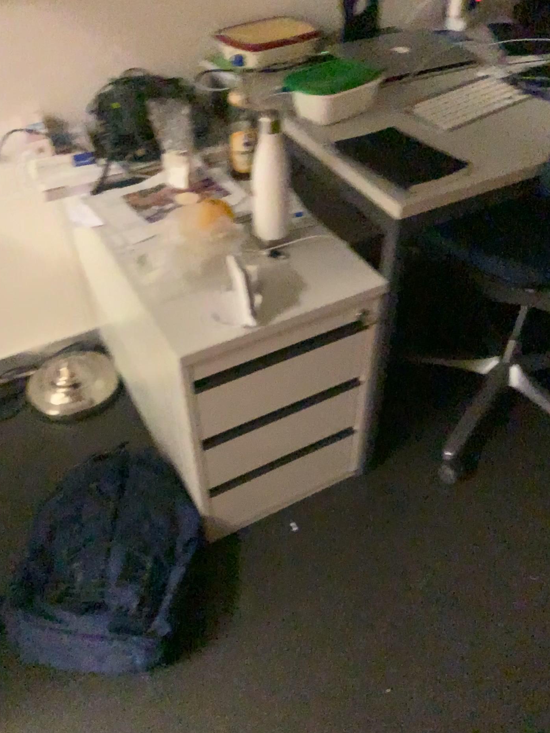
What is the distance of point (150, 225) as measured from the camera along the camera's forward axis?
4.27 feet

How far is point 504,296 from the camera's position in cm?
165

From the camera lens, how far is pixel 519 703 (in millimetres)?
1214

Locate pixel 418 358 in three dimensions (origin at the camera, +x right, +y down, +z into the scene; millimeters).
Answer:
(419, -23, 1837)

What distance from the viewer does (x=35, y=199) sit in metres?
1.57

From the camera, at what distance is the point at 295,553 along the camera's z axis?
145cm

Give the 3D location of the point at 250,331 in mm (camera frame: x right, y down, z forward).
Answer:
(-42, -59, 1083)

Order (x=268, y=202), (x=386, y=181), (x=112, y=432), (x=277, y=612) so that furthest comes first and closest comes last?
(x=112, y=432)
(x=277, y=612)
(x=268, y=202)
(x=386, y=181)

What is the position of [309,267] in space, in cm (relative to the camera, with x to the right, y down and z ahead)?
(7, -19, 120)

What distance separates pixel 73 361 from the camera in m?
1.86

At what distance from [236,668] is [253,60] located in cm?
135

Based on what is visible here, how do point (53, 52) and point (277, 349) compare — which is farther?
point (53, 52)

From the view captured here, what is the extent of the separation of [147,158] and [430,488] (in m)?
1.04

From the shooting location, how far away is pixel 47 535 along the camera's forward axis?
4.53 feet

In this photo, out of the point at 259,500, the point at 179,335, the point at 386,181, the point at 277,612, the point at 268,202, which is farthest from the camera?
the point at 259,500

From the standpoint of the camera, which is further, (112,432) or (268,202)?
(112,432)

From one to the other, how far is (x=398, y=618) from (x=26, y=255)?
4.19 ft

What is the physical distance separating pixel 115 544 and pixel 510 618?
33.1 inches

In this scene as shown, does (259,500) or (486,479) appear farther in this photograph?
(486,479)

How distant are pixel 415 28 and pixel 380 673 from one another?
5.39 feet

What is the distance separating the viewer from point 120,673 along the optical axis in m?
1.25

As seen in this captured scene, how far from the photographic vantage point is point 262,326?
1.09 metres

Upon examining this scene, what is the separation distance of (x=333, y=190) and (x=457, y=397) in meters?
0.79
